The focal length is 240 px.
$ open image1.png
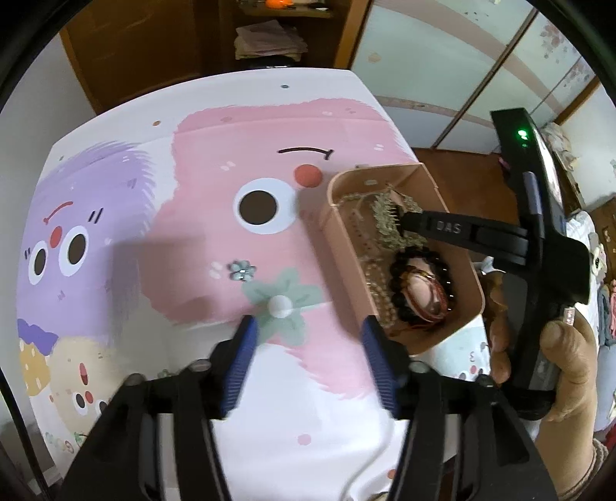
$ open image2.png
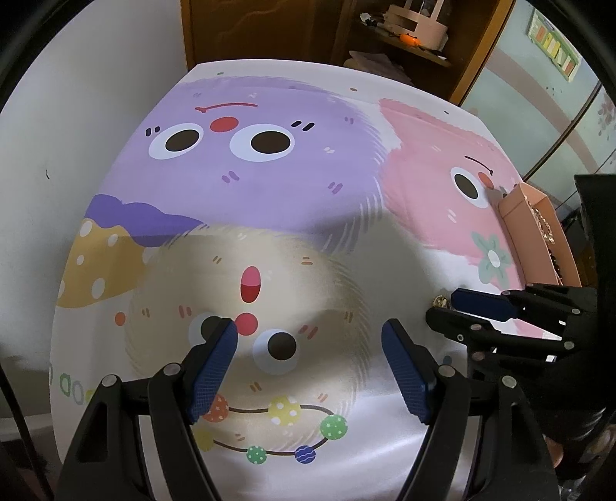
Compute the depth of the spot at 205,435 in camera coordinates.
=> 110 mm
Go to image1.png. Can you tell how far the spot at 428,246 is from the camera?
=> 254 mm
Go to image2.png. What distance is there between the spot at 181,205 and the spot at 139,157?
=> 107 mm
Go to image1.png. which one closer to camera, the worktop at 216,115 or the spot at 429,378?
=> The spot at 429,378
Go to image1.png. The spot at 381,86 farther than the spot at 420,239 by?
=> 507 mm
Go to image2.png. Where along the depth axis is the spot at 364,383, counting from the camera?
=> 139 mm
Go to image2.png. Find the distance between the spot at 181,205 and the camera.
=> 177 mm
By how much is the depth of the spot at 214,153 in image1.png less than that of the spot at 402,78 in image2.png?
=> 568 mm
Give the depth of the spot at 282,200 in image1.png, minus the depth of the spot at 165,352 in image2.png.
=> 118 mm
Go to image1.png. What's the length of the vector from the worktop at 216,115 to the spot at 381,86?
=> 819 mm
